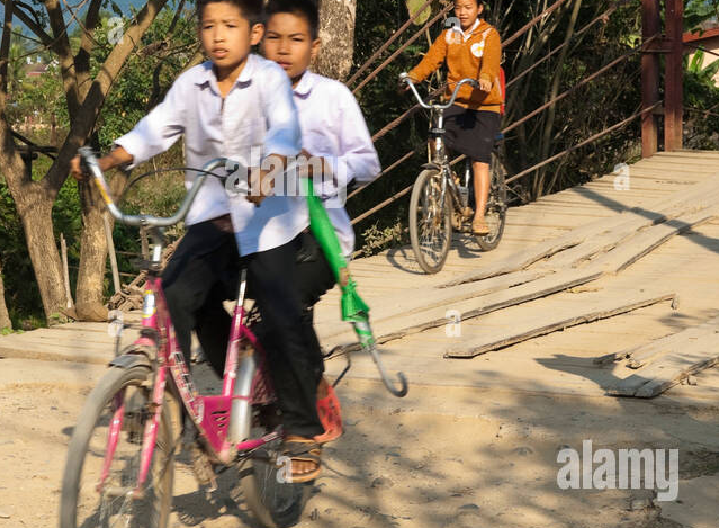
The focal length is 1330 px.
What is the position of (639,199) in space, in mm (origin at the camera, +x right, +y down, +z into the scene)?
(2078, -479, 10020)

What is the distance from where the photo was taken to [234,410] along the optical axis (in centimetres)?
409

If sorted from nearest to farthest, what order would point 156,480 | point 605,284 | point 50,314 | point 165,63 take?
1. point 156,480
2. point 605,284
3. point 50,314
4. point 165,63

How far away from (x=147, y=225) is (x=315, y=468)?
1.16 meters

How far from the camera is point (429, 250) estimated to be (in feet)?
27.9

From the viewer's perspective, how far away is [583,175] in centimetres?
1474

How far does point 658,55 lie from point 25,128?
18457 millimetres

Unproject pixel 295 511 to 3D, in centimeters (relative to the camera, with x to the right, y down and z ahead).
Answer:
(-22, 84, 454)

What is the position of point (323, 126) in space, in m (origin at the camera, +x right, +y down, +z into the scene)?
(-0.12, -0.47, 4.56)

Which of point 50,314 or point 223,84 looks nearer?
point 223,84

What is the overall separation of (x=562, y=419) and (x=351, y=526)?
1151mm

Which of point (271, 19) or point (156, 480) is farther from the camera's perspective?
point (271, 19)

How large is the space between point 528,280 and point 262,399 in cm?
382

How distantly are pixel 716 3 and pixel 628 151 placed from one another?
2.38 metres

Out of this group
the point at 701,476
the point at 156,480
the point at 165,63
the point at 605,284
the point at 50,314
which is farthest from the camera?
the point at 165,63

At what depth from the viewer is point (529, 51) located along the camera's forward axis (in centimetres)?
1382

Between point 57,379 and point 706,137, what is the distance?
11587 mm

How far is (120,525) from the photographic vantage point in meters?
3.67

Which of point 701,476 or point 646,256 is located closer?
point 701,476

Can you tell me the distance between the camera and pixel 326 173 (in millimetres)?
4288

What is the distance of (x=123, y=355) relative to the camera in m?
3.62

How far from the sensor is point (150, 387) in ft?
12.1

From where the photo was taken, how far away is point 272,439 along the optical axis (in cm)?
424
